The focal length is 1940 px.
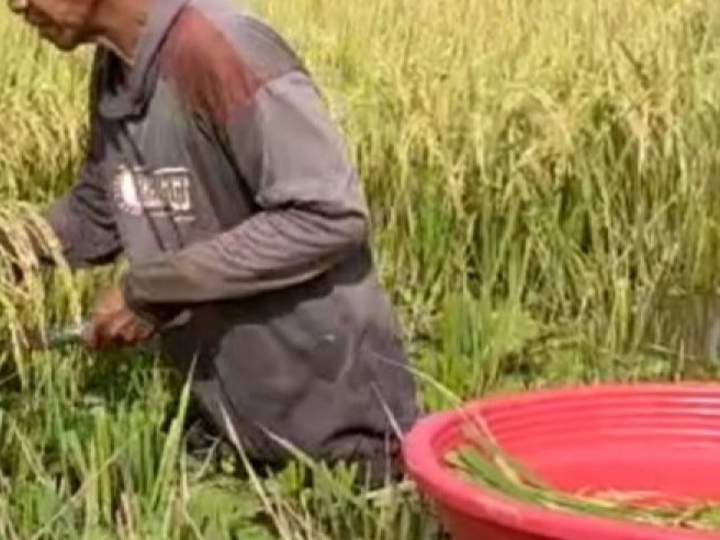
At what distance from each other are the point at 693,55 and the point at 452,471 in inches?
155

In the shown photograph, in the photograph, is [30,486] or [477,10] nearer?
[30,486]

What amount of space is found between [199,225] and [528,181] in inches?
63.6

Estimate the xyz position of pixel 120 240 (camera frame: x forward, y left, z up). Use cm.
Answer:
(301, 37, 5)

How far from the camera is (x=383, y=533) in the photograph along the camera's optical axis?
92.8 inches

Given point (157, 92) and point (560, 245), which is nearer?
point (157, 92)

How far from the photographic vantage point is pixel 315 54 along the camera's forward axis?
5.77m

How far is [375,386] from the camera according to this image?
2.84 meters

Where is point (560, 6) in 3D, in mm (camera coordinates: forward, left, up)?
(7399, -757, 998)

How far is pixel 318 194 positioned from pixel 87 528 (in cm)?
59

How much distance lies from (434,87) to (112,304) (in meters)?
2.14

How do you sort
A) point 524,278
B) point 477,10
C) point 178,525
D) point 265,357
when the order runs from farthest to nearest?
point 477,10 → point 524,278 → point 265,357 → point 178,525

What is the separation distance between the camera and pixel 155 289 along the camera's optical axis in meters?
2.62

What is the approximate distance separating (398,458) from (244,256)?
1.49 ft

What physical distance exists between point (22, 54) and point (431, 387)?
7.67 ft

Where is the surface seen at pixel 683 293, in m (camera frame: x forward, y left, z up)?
(4.48, -0.74, -0.05)

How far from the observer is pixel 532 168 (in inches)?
168

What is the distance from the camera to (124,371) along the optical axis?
3222 mm

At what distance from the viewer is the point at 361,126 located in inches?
178

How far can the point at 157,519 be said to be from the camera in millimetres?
2288

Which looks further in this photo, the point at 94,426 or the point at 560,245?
the point at 560,245

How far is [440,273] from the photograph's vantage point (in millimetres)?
4207

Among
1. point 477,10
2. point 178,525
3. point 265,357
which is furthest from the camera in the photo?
point 477,10
